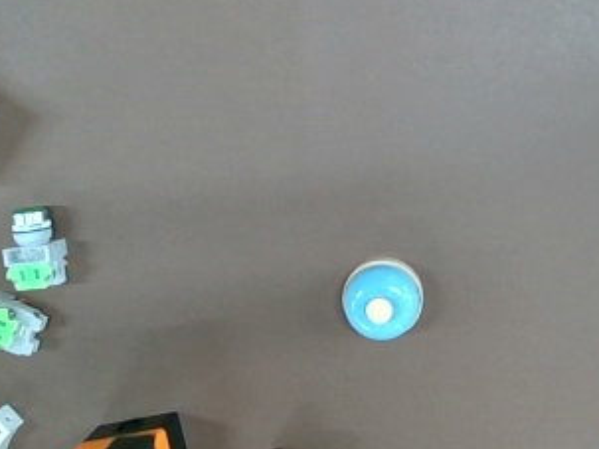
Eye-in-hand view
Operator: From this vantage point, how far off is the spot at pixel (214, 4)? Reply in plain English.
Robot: Approximately 60.9 cm.
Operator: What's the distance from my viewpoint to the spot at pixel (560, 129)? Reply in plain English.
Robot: Somewhere near 57.3 cm.
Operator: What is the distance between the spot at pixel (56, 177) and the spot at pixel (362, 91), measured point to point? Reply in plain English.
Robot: Estimated: 25.9 cm.
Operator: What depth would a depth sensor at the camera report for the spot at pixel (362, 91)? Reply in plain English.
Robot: 59.8 cm.
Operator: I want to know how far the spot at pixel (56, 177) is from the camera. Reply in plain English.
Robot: Close to 66.0 cm.
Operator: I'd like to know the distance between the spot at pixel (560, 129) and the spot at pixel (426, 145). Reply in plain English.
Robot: approx 10.7 cm
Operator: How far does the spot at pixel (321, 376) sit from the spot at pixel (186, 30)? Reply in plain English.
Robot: I'd say 30.0 cm.
